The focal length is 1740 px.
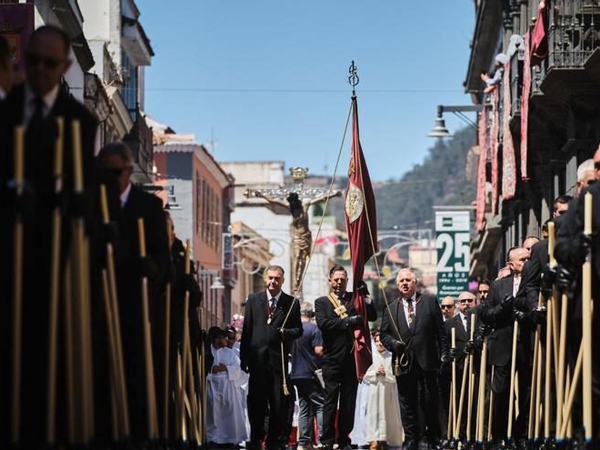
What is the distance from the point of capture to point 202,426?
652 inches

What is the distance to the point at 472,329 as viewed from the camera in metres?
20.0

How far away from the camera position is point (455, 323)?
2228cm

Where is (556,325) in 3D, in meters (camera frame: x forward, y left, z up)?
(13.62, -2.01, -0.79)

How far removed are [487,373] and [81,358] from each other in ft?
33.9

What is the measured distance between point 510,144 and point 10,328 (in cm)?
2750

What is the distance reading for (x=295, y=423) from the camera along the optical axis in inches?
1043

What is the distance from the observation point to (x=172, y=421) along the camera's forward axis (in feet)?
46.2

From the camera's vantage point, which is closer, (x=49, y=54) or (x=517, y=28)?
(x=49, y=54)

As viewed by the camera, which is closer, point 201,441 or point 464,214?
point 201,441

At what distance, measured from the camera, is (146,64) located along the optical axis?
61.1 meters

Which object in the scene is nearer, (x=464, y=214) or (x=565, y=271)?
(x=565, y=271)

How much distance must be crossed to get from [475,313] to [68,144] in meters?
11.1

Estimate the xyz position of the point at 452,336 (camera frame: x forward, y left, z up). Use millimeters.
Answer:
(20906, -1833, -1346)

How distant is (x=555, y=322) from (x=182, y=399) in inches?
125

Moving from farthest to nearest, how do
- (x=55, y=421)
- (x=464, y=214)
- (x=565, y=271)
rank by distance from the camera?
1. (x=464, y=214)
2. (x=565, y=271)
3. (x=55, y=421)

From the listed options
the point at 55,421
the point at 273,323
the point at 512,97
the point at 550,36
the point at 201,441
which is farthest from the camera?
the point at 512,97

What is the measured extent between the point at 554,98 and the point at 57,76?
71.7ft

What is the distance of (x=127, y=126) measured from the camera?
54.9 m

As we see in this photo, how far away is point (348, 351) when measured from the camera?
66.0 feet

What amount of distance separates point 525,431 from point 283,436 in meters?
3.06

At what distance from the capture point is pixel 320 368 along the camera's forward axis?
74.2 ft

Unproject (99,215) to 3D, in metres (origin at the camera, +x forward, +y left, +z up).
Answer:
(11.01, 1.27, 0.06)
